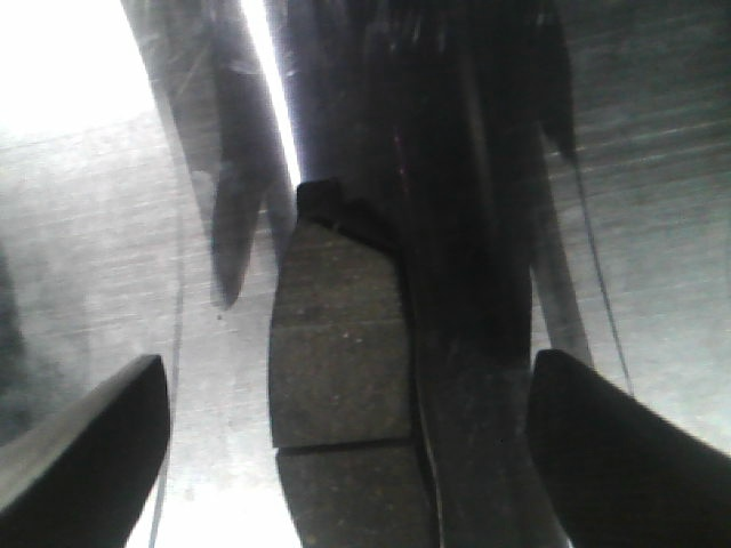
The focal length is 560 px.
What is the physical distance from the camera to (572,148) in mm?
129

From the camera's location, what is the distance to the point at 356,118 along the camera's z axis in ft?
0.436

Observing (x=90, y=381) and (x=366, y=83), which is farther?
(x=90, y=381)

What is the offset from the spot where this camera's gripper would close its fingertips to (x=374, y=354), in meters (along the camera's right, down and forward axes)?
(0.004, -0.008, -0.001)

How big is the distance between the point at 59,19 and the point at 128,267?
0.206 feet

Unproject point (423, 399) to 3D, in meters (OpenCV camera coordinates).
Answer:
(0.018, 0.038, 0.142)

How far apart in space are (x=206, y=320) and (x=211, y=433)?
0.031m

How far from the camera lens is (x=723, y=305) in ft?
0.437

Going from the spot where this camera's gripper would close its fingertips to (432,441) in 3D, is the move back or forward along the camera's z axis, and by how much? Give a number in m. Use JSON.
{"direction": "forward", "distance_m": 0.023}

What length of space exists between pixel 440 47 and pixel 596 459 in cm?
9.0

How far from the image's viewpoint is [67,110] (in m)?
0.143

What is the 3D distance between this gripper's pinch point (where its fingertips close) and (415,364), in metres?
0.016

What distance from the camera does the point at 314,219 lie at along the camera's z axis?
0.128 m

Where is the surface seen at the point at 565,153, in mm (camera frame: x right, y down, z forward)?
(49, -22, 129)

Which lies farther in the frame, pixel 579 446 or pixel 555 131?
pixel 555 131

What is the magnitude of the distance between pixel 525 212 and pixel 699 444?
63 mm

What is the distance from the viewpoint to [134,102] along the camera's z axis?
0.461 feet

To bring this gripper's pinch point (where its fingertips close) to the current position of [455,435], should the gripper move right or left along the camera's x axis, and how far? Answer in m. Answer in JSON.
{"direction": "right", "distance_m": 0.026}

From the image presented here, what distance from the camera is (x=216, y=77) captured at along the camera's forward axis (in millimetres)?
136

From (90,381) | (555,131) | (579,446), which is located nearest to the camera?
(579,446)

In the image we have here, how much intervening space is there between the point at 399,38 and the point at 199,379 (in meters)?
0.100

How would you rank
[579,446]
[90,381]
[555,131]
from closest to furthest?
[579,446] → [555,131] → [90,381]

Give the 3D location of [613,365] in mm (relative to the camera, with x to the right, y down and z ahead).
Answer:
(63, 28, 137)

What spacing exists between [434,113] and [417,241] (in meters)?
0.030

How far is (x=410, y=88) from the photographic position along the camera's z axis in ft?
0.428

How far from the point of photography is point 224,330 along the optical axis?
0.148 metres
